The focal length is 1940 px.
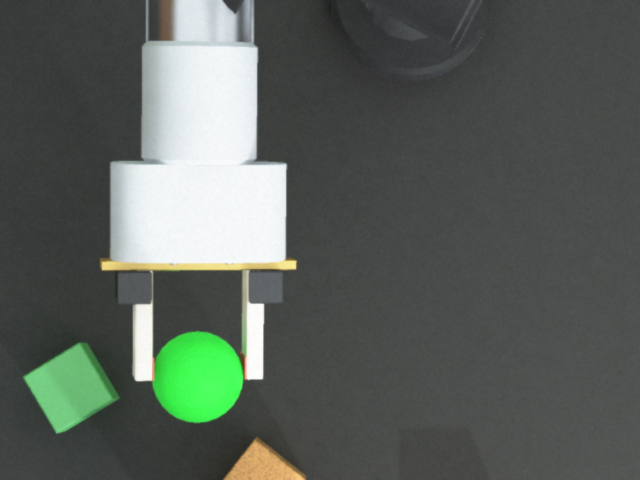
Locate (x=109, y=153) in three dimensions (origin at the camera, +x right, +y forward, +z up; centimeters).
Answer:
(-14.7, 135.5, 6.0)

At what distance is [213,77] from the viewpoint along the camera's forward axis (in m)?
1.169

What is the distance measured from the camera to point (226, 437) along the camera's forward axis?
1342 mm

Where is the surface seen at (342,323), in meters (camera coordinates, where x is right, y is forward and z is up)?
(0.016, 1.347, -0.058)

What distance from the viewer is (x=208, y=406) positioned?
1.197m

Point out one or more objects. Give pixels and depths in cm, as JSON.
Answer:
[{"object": "block", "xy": [71, 387], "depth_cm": 130.0}]

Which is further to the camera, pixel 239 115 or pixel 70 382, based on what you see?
pixel 70 382

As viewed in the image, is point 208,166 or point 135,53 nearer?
point 208,166

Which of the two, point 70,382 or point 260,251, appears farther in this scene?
point 70,382

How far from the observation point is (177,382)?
119.2 cm

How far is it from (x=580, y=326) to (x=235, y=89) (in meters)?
0.325

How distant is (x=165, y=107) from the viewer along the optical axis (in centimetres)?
117.4

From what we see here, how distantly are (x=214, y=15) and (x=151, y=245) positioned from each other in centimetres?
14.4

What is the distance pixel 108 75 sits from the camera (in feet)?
4.457

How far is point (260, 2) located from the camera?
136.2 cm

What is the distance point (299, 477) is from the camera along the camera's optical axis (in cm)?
129.2

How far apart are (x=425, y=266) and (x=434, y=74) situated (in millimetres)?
133

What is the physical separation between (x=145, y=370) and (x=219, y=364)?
0.152 feet
